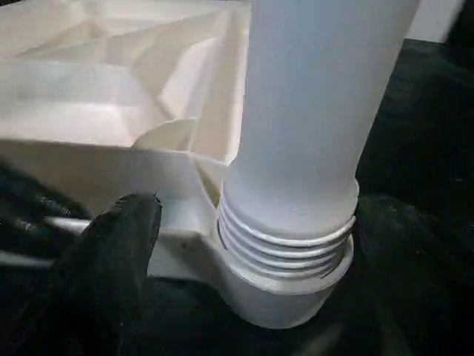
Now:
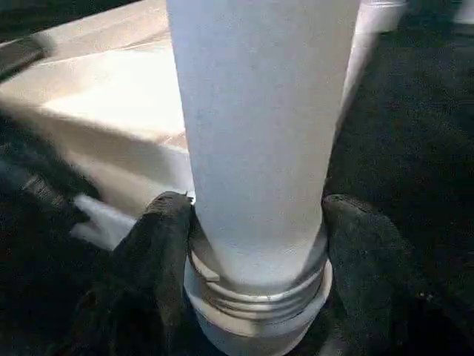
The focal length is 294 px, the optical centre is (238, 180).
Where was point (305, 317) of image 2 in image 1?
on the gripper
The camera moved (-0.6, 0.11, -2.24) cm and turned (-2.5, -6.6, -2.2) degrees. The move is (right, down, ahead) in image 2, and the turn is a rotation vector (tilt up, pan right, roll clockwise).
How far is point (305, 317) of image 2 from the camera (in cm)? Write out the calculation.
Match in image 1: it moves with the camera, so can't triangulate
Depth: about 8.7 cm
